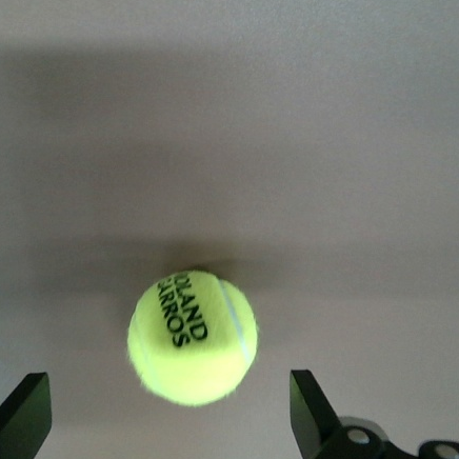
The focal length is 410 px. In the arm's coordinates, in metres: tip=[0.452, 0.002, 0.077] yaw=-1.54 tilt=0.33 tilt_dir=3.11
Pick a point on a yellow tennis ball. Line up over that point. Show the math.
Yellow tennis ball: pixel (193, 331)
Going straight down, the gripper lands at: (173, 339)
Error right in the picture ≈ 0.008 m
Error up in the picture ≈ 0.003 m
Picture right, in the arm's axes = (cos(yaw), sin(yaw)) = (cos(-1.54), sin(-1.54)) = (0.031, -1.000)
Picture up, in the arm's axes = (-sin(yaw), cos(yaw)) = (1.000, 0.031)
Move = error right × picture right + error up × picture up = 0.008 × (0.031, -1.000) + 0.003 × (1.000, 0.031) = (0.003, -0.008) m
Target = tip + move = (0.452, 0.002) + (0.003, -0.008) = (0.455, -0.006) m
Length of the move = √(0.003² + (-0.008)²) = 0.009 m
Lined up before moving (within 0.02 m)? 0.009 < 0.02, so yes
